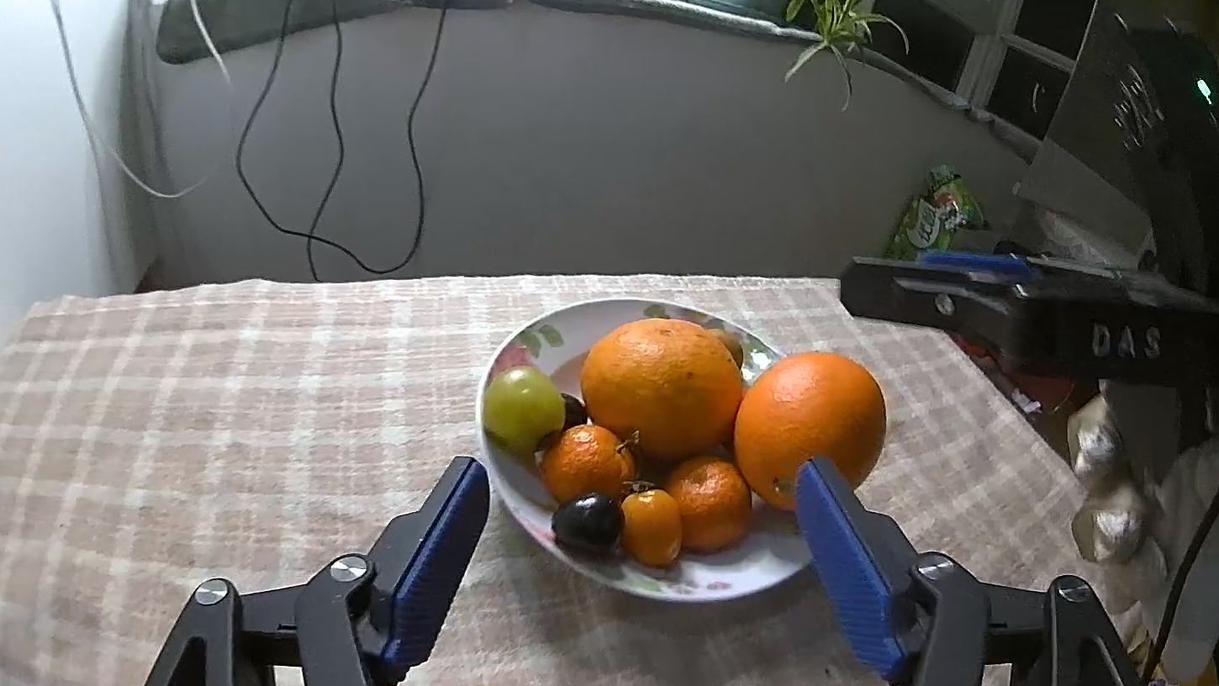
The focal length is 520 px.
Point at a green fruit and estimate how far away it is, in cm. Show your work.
Location: (524, 404)
Edge pixels: (492, 435), (551, 382)
Size in the image = √((551 − 492)² + (435 − 382)²) = 79 px
Actual size ≈ 3.2 cm
Depth = focal length × actual size / size in the image = 520 × 3.2 / 79 = 21.1 cm
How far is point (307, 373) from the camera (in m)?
0.240
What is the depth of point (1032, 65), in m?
1.502
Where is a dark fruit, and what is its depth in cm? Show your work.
Location: (589, 522)
Edge pixels: (553, 515), (622, 529)
Size in the image = √((622 − 553)² + (529 − 515)²) = 70 px
Actual size ≈ 2.4 cm
Depth = focal length × actual size / size in the image = 520 × 2.4 / 70 = 17.8 cm
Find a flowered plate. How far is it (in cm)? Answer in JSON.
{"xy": [556, 343], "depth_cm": 26.9}
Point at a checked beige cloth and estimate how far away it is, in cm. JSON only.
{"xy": [262, 373], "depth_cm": 23.0}
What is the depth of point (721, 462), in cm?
21.0
